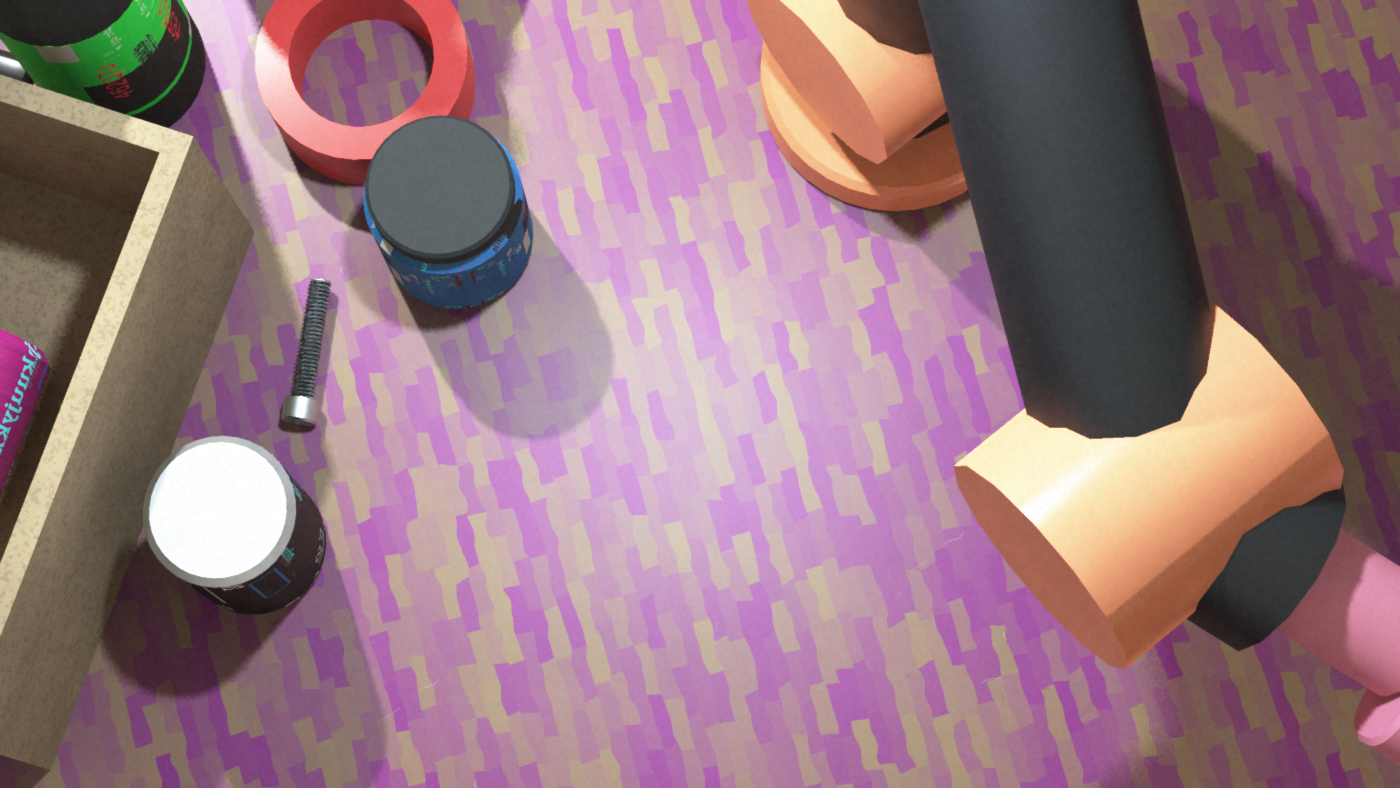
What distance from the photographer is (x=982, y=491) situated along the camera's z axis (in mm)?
1123

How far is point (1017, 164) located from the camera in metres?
1.057

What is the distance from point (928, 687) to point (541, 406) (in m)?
0.249

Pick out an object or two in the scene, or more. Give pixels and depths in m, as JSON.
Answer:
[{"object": "jar", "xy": [448, 212], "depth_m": 1.354}, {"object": "can", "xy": [234, 525], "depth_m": 1.312}]

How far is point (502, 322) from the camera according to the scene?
4.740 ft

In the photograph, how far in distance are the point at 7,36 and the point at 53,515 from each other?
238 millimetres

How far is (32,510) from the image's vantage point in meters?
1.254

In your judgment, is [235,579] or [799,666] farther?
[799,666]

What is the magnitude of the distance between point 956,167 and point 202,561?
43.7 cm

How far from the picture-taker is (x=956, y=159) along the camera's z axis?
4.672 feet

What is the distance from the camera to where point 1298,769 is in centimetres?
139.2

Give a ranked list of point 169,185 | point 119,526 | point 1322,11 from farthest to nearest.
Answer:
point 1322,11 > point 119,526 > point 169,185

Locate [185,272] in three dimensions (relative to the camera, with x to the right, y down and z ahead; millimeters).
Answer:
(-254, -60, 1351)

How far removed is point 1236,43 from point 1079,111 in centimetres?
45.7

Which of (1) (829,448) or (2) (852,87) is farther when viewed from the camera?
(1) (829,448)

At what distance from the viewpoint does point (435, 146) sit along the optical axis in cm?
136.1

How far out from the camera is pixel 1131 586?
1.083 metres

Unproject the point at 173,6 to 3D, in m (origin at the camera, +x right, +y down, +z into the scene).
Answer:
(-0.268, -0.197, 1.391)
